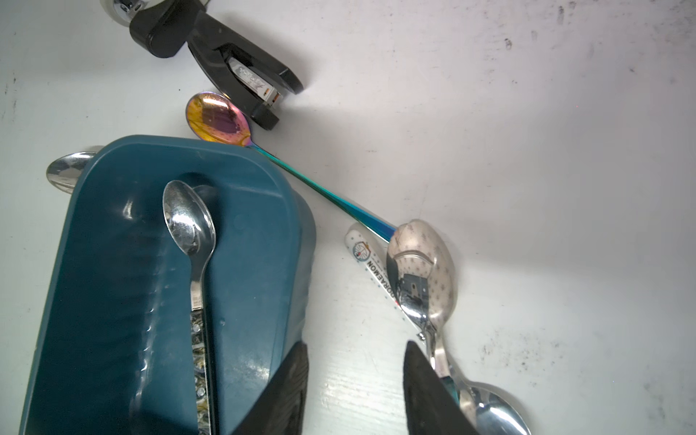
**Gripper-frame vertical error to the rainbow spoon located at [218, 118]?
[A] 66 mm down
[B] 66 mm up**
B

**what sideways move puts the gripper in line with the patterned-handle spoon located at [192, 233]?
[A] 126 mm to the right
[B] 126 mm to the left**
B

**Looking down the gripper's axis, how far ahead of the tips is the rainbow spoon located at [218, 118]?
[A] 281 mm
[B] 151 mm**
B

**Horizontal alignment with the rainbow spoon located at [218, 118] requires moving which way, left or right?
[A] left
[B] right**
A

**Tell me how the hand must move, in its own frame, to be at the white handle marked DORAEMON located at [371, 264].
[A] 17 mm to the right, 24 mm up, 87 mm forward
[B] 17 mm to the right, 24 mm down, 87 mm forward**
B

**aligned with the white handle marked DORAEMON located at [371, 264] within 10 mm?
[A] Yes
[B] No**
B

